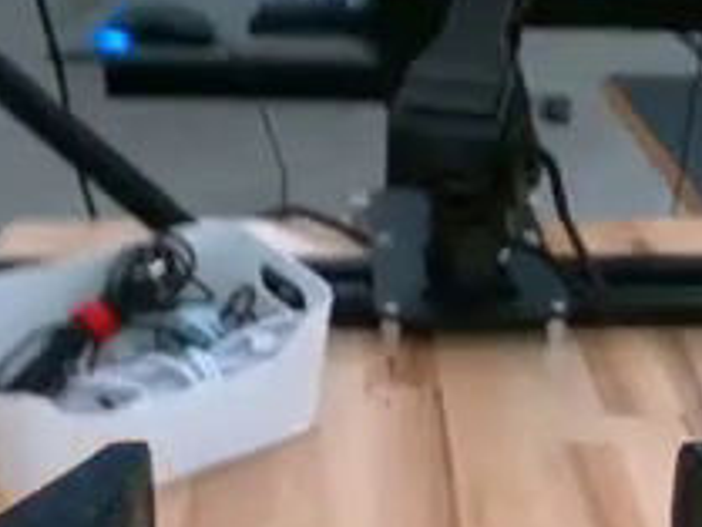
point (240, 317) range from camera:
62.6 centimeters
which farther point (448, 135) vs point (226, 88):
Point (226, 88)
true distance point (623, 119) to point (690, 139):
22.5 centimeters
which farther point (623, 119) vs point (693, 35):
Point (623, 119)
